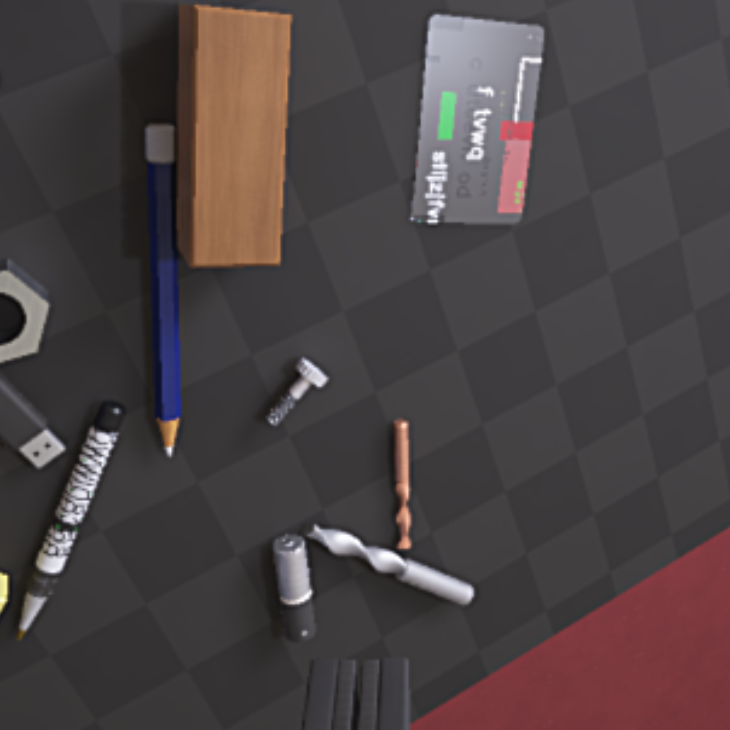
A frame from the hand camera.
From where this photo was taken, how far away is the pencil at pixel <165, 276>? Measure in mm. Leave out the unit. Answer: 348
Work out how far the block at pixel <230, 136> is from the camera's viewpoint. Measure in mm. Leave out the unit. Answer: 311
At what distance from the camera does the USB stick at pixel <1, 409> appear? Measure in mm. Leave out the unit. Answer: 347
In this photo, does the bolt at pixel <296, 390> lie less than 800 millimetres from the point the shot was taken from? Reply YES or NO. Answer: YES
